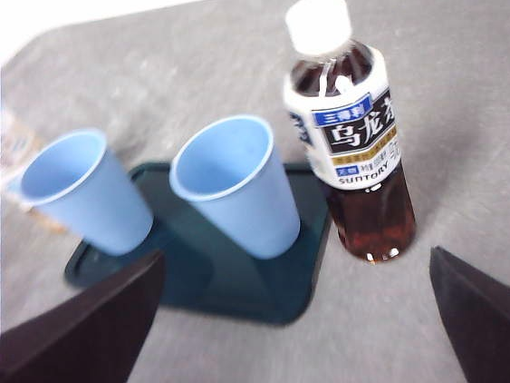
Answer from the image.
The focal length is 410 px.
> Specify the displacement of the fingertips to the dark tea bottle, resolved along the gripper's left-right, up-down and forward-back axes. I need it in inches. Use signs: + is left and up and forward.
[-1.2, 0.3, 4.5]
